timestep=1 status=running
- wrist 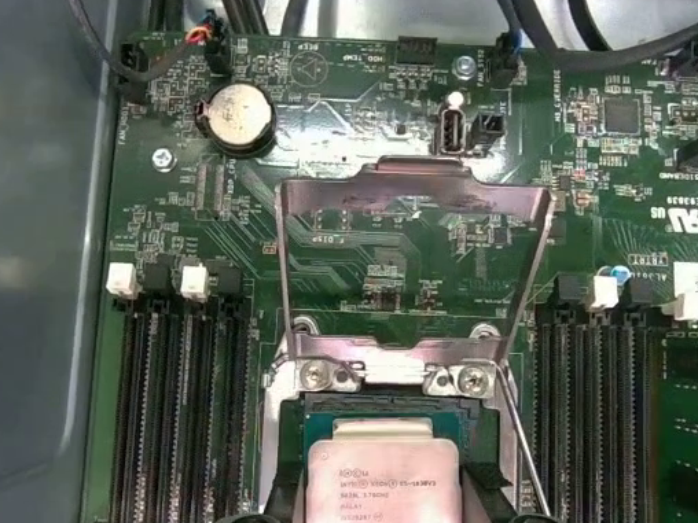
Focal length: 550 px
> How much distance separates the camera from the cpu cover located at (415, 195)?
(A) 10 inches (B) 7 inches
B
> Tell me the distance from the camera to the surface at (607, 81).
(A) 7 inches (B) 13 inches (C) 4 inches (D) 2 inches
A
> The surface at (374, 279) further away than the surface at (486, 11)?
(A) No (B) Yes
A
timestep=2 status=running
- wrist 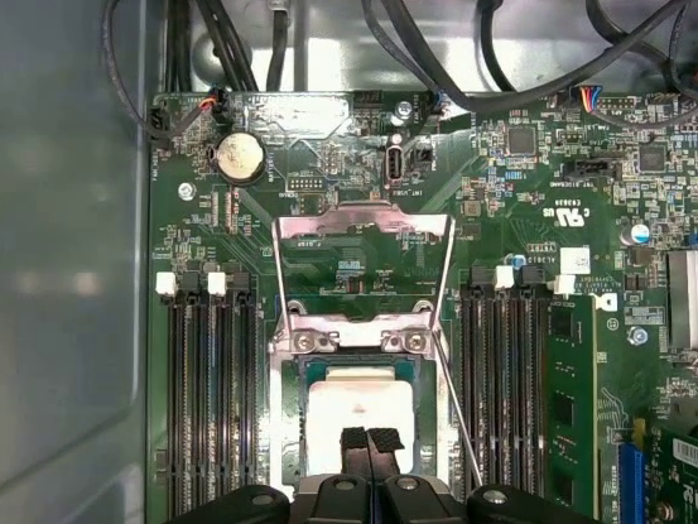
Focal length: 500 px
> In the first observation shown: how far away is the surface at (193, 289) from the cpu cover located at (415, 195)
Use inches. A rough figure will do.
3 inches
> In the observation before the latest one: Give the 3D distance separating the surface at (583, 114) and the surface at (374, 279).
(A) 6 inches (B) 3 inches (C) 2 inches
B
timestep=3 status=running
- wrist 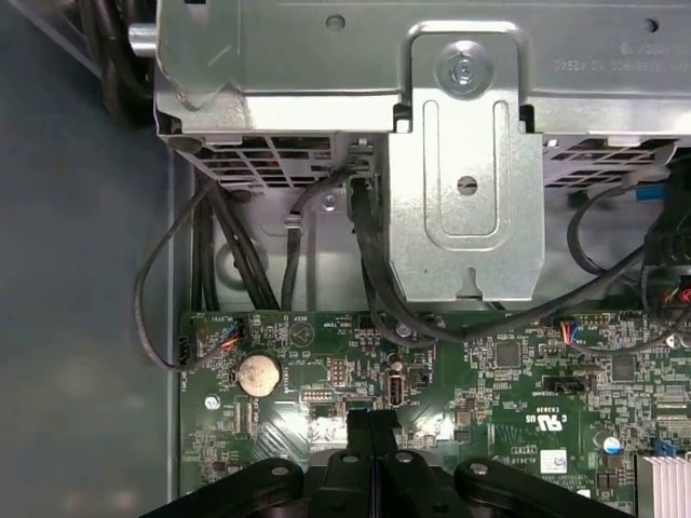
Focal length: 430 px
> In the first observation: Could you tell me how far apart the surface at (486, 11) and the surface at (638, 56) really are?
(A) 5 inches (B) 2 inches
B
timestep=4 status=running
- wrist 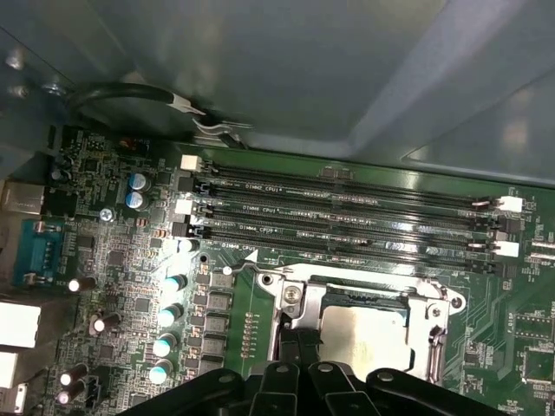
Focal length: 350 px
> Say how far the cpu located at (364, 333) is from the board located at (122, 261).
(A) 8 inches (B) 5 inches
B
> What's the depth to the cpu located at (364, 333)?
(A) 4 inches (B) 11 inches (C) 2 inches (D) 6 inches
D
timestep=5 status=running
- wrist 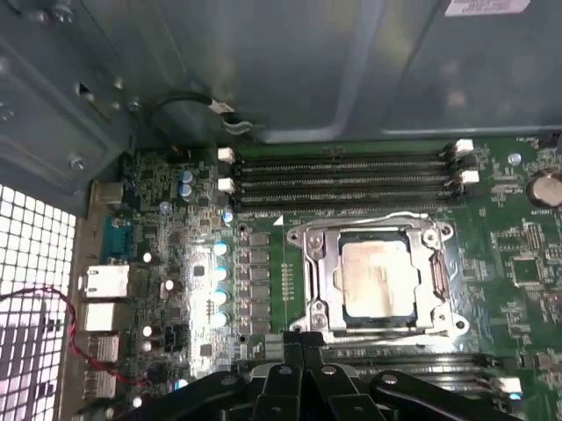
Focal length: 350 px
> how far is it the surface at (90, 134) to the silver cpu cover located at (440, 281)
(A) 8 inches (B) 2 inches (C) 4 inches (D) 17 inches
A
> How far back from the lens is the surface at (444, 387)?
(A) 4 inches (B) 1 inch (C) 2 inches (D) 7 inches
D
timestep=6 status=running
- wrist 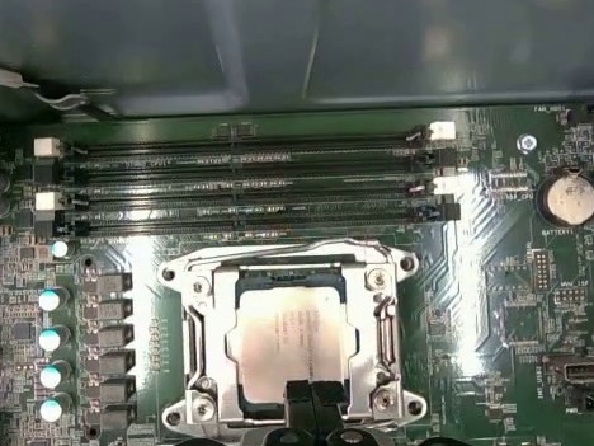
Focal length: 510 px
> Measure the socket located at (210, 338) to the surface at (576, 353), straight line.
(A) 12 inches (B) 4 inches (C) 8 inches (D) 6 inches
D
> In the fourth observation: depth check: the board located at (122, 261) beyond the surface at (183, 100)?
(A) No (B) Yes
B
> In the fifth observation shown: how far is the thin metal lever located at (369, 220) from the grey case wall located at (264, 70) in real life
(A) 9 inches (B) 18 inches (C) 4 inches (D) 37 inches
C
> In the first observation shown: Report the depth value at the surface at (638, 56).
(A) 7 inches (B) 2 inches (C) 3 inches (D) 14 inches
A
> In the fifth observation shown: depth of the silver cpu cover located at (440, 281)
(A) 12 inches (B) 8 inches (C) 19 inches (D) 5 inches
B
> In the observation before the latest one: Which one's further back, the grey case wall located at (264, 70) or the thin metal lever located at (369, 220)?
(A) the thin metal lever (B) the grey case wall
A
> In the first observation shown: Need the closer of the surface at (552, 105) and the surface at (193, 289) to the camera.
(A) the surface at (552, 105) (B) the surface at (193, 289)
B
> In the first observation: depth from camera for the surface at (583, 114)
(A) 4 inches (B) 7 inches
B
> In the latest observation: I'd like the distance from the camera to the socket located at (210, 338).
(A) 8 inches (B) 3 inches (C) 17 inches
A
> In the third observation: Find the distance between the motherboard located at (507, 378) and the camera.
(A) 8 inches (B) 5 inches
A
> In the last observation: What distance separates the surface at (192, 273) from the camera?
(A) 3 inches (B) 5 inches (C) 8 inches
C
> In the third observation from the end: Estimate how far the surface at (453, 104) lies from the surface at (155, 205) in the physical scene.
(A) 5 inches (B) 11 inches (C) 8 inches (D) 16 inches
A
